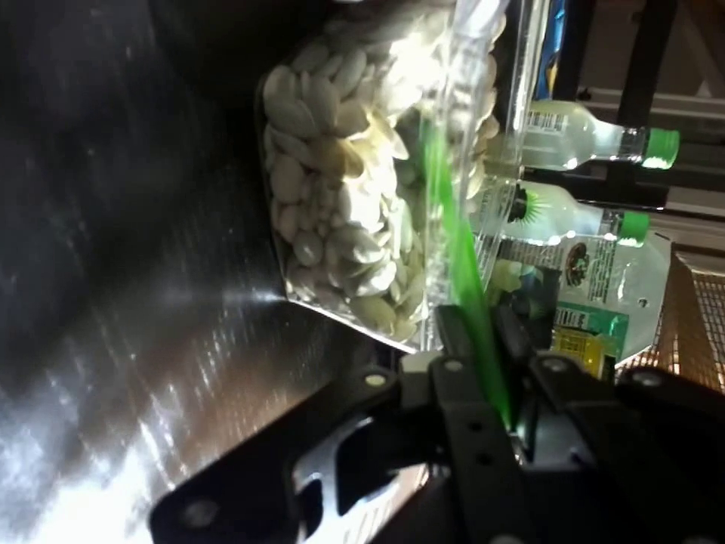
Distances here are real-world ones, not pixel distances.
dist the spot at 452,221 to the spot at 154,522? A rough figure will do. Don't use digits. twelve centimetres
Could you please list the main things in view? There is a clear container of pale seeds, a long green utensil, bottles with green caps, a packet, a woven basket and a black gripper on a dark shiny surface.
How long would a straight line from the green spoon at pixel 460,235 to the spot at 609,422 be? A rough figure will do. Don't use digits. nine centimetres
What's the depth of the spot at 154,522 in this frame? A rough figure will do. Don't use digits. eight centimetres
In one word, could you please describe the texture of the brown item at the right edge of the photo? Woven
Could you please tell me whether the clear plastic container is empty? No, the clear plastic container is not empty.
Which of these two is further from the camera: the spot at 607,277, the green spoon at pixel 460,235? the spot at 607,277
